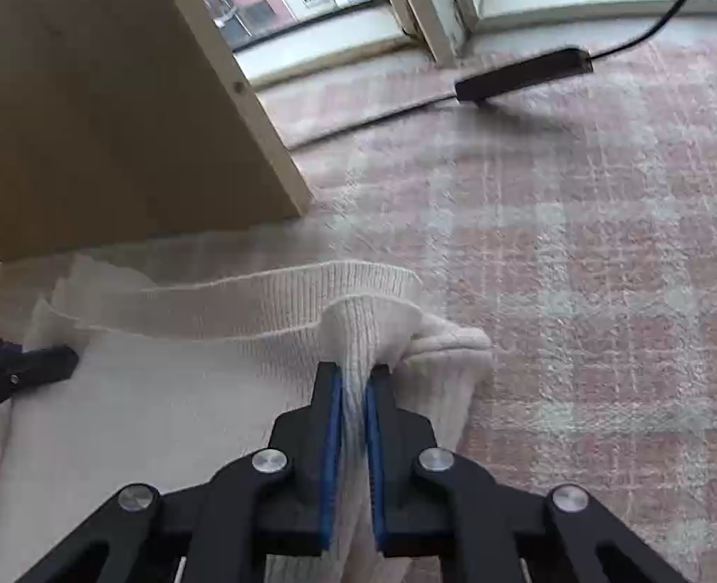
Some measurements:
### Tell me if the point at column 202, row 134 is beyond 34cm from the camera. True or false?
False

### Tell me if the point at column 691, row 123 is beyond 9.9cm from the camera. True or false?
True

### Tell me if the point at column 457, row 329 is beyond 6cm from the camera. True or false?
True

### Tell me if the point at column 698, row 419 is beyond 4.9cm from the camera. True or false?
True

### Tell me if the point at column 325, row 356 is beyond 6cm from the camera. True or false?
True

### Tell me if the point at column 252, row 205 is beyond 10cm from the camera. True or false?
True

